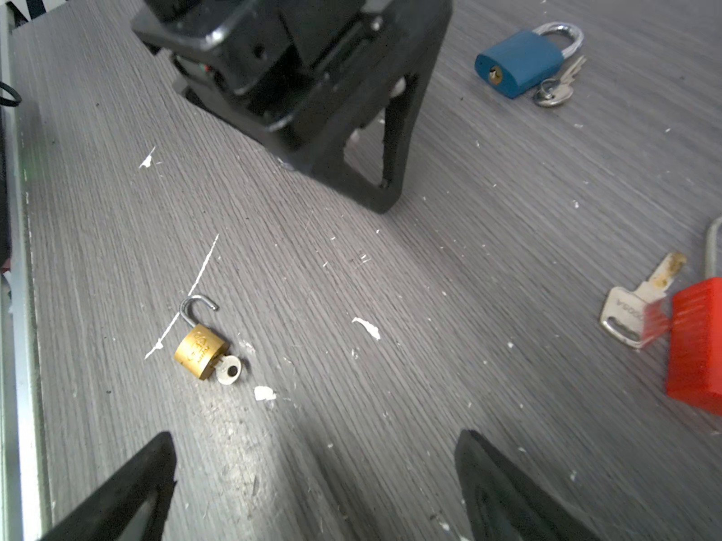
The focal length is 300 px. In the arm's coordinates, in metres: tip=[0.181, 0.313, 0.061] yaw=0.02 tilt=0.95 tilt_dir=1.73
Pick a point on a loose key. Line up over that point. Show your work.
Loose key: pixel (638, 304)
Going straight down, the gripper lands at: (336, 444)
Offset right in the picture: about 0.140 m
Offset up in the picture: about 0.052 m
Picture right, in the arm's axes = (cos(yaw), sin(yaw)) = (cos(0.02), sin(0.02)) = (1.000, 0.020)
Picture up, in the arm's axes = (-sin(yaw), cos(yaw)) = (-0.020, 1.000)
Move = offset right * picture right + offset up * picture up = 0.140 * (1.000, 0.020) + 0.052 * (-0.020, 1.000) = (0.139, 0.055) m
Target = tip + move = (0.181, 0.313) + (0.139, 0.055) = (0.320, 0.368) m
Length of the move = sqrt(0.139^2 + 0.055^2) = 0.149 m
Lined up before the move (within 0.02 m)? 0.149 >= 0.02, so no
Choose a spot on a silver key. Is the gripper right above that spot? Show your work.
Silver key: pixel (229, 370)
Going straight down, the gripper lands at: (336, 444)
Offset right in the picture: about -0.054 m
Offset up in the picture: about 0.032 m
Picture right, in the arm's axes = (cos(yaw), sin(yaw)) = (cos(0.02), sin(0.02)) = (1.000, 0.020)
Picture up, in the arm's axes = (-sin(yaw), cos(yaw)) = (-0.020, 1.000)
Move = offset right * picture right + offset up * picture up = -0.054 * (1.000, 0.020) + 0.032 * (-0.020, 1.000) = (-0.055, 0.031) m
Target = tip + move = (0.181, 0.313) + (-0.055, 0.031) = (0.126, 0.344) m
Length of the move = sqrt((-0.055)^2 + 0.031^2) = 0.063 m
Lined up (within 0.02 m)? 0.063 >= 0.02, so no
